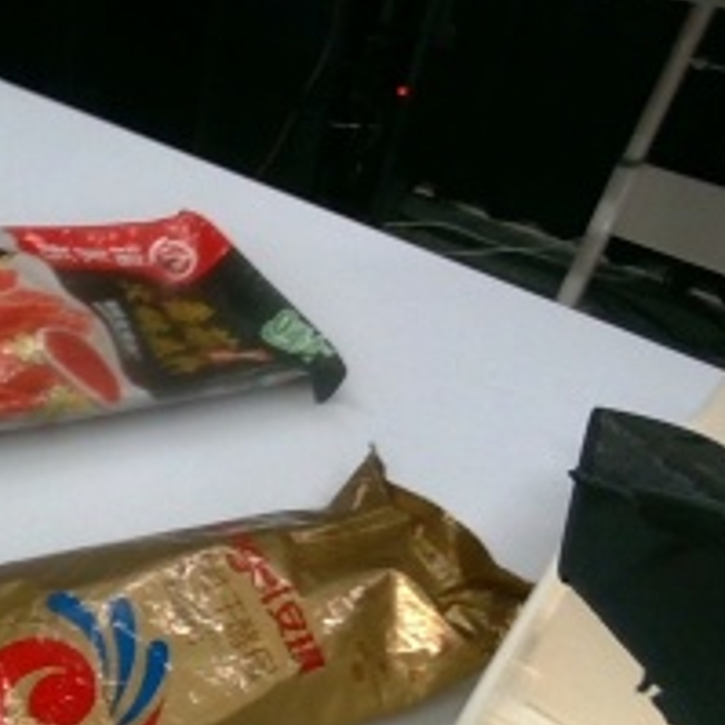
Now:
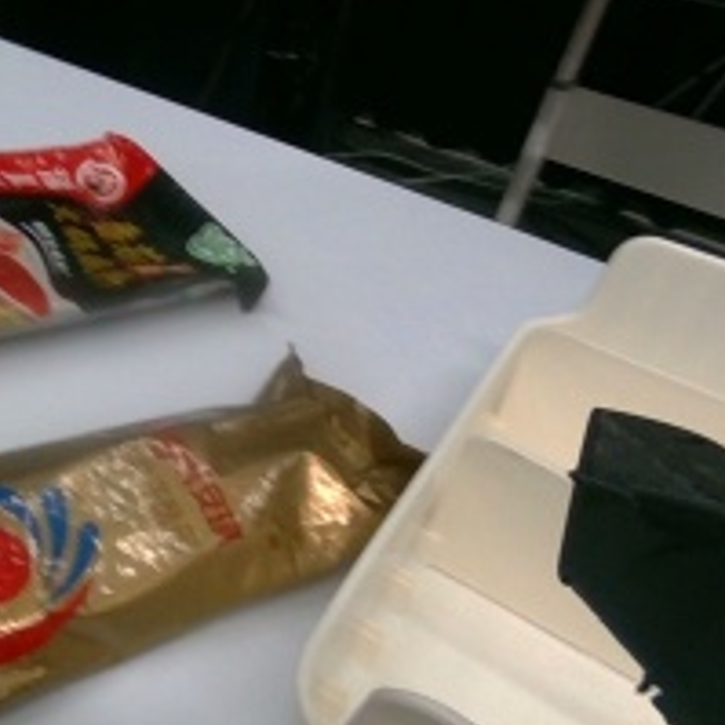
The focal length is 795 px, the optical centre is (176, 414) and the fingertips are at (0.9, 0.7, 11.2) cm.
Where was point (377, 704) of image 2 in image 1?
out of view
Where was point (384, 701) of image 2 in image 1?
out of view
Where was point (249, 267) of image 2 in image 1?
[326, 357]
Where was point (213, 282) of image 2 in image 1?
[288, 371]
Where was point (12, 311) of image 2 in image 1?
[81, 396]
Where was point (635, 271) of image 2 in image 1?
out of view
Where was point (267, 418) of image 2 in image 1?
[348, 528]
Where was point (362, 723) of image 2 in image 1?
out of view
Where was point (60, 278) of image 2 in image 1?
[130, 362]
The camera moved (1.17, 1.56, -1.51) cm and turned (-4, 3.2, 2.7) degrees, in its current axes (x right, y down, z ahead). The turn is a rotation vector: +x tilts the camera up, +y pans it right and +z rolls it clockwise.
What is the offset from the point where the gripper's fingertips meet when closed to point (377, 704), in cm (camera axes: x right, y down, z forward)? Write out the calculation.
In image 1: out of view, so can't triangulate
Depth by eye: about 14.5 cm
Right of the camera = (x - centre x) * depth / focal length = (377 - 176) * 14.5 / 795 = 3.7 cm
Down from the camera = (y - centre y) * depth / focal length = (704 - 414) * 14.5 / 795 = 5.3 cm
From the fingertips = (right, down, depth) - fingertips = (3.7, 5.3, 14.5) - (0.9, 0.7, 11.2) = (2.8, 4.6, 3.3) cm
Between the fingers? no
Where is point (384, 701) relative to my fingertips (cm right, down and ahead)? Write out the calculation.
In image 1: out of view, so can't triangulate
Depth by eye: about 14.2 cm
Right of the camera = (x - centre x) * depth / focal length = (384 - 176) * 14.2 / 795 = 3.7 cm
Down from the camera = (y - centre y) * depth / focal length = (701 - 414) * 14.2 / 795 = 5.1 cm
From the fingertips = (right, down, depth) - fingertips = (3.7, 5.1, 14.2) - (0.9, 0.7, 11.2) = (2.8, 4.4, 3.0) cm
Between the fingers? no
